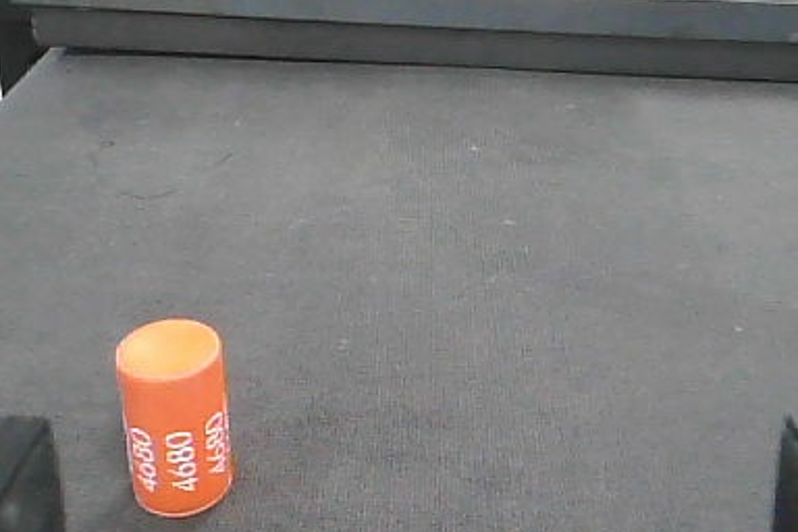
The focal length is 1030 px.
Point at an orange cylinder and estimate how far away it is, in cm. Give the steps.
Pixel: (171, 362)
Edge pixels: (165, 320), (186, 514)
Size in pixels = √((186 - 165)² + (514 - 320)²) = 195 px
True size ≈ 8.6 cm
Depth = focal length × true size / size in pixels = 1030 × 8.6 / 195 = 45.4 cm
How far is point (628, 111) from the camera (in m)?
0.870
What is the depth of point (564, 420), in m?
0.528
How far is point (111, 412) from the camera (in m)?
0.518
